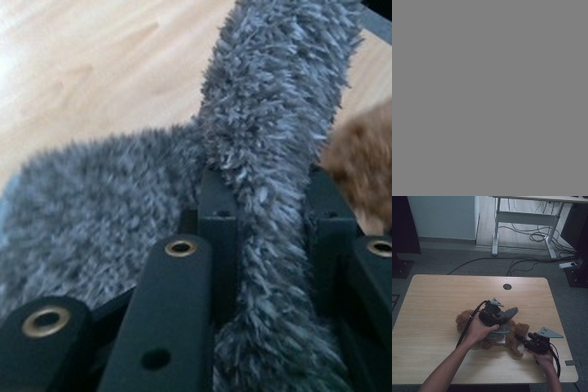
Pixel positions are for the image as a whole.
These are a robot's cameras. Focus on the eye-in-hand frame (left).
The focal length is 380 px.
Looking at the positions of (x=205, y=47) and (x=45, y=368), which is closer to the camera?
(x=45, y=368)

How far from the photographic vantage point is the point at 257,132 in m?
0.10

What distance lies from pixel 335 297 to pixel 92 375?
0.05m

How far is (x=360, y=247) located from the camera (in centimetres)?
7.3

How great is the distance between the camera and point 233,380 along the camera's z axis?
3.28 inches

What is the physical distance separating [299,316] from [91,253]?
6.3cm

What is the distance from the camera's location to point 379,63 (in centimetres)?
32.8

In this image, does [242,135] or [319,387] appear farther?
[242,135]

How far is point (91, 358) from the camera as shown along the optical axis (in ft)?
0.21

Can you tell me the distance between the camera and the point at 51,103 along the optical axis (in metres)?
0.27

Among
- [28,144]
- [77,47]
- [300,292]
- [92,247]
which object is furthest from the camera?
[77,47]

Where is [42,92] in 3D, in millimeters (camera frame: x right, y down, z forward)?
(-105, -71, 273)

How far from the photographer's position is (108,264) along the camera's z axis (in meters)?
0.11

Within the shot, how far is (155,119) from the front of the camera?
10.73 inches

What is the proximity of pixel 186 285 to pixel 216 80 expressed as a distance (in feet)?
0.20

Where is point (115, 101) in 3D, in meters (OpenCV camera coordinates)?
(-0.056, -0.067, 0.276)

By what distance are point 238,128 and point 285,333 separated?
52 mm
